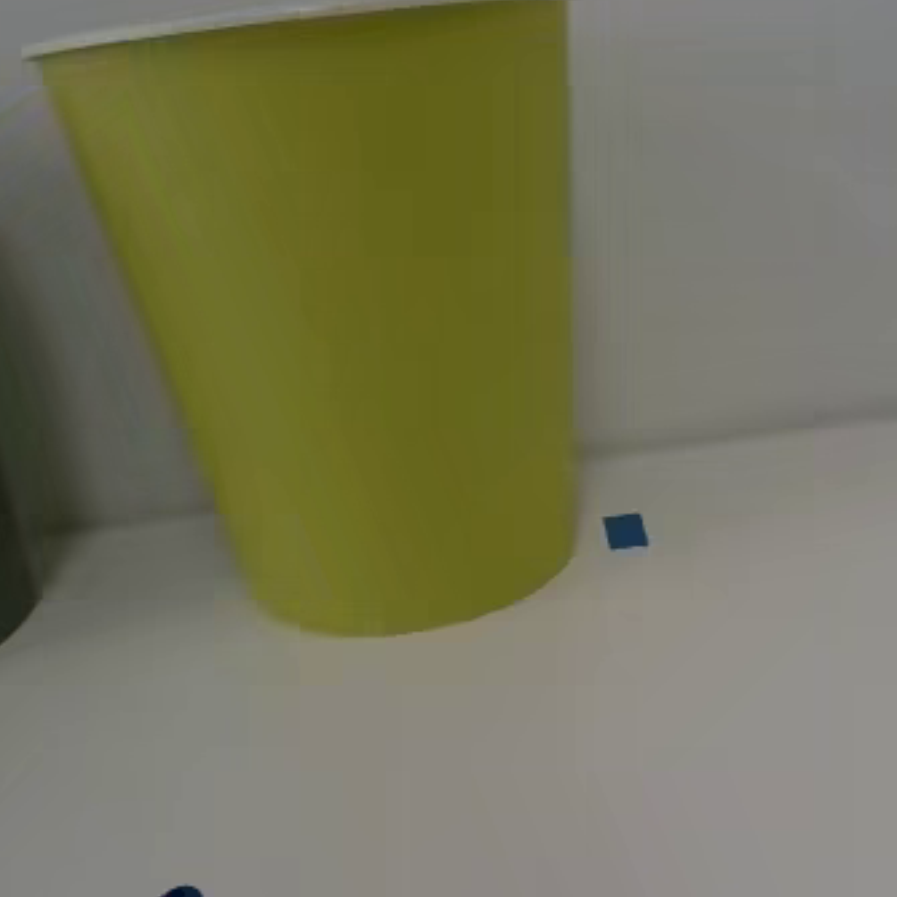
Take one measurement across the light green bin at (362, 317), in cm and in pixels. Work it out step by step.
True size ≈ 22.8 cm
Edges: (294, 13), (406, 629)
Size in the image = √((406 - 294)² + (629 - 13)²) = 626 px
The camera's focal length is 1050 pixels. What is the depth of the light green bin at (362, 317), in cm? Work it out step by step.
Depth = focal length × true size / size in the image = 1050 × 22.8 / 626 = 38.2 cm
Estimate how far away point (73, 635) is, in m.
0.471
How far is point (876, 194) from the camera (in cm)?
55.3
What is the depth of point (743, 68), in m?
0.513
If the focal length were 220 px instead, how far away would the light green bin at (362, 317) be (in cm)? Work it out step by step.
Depth = focal length × true size / size in the image = 220 × 22.8 / 626 = 8.0 cm
